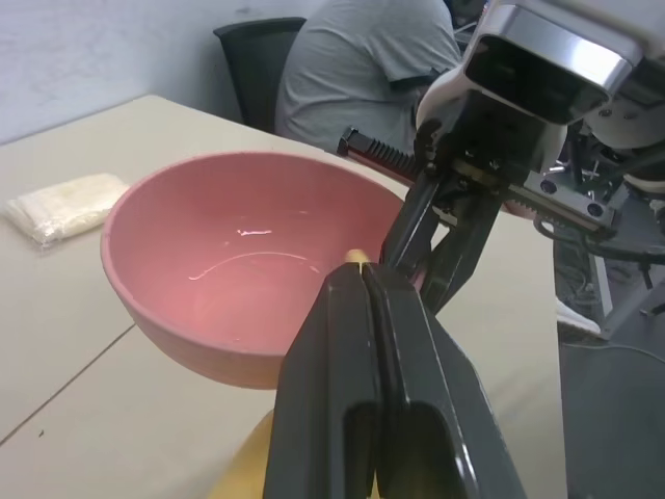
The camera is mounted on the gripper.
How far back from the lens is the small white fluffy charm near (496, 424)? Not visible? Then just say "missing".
missing

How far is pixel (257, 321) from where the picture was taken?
Approx. 19.0 centimetres

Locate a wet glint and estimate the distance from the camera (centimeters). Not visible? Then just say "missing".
(245, 259), 21.3 centimetres

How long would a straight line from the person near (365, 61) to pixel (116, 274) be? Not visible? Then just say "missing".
Approx. 81.0 centimetres

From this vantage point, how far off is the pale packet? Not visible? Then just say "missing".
Approx. 45.6 centimetres

